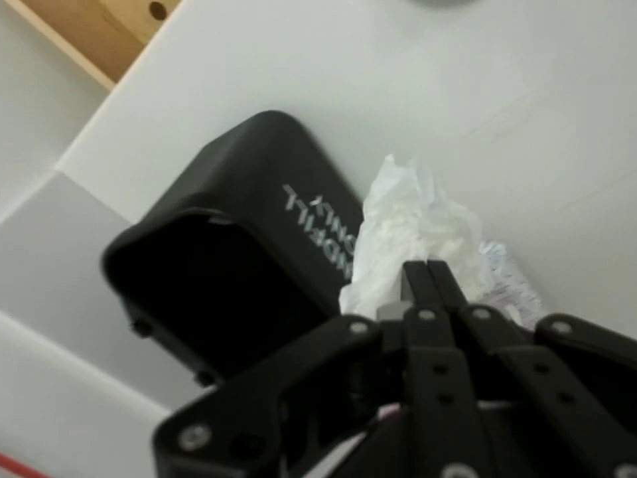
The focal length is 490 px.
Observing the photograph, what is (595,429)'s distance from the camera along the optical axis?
7.7 cm

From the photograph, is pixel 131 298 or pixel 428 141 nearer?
pixel 131 298

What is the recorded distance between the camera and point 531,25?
1.076 feet

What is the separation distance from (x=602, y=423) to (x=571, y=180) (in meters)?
0.362

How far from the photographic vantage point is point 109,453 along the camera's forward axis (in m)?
0.432

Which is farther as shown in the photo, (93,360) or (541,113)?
(93,360)

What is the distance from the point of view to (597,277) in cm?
45.0

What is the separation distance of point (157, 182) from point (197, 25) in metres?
0.167

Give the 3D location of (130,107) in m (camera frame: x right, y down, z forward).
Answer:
(-0.163, -0.114, 0.430)

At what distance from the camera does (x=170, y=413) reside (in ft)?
1.572

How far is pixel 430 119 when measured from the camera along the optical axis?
0.385 m

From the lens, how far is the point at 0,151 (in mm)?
471

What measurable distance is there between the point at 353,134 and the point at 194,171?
13.7 cm

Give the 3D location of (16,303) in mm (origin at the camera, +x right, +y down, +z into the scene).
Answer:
(-258, 55, 428)

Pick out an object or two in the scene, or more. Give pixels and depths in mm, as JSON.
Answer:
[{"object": "bin", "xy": [265, 166], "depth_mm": 324}, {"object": "crumpled white paper", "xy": [401, 219], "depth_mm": 182}]

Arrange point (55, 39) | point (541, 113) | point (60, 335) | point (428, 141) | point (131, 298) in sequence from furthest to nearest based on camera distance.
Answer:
point (55, 39)
point (60, 335)
point (428, 141)
point (541, 113)
point (131, 298)

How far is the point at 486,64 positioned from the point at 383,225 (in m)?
0.226

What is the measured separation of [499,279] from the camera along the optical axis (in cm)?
42.7
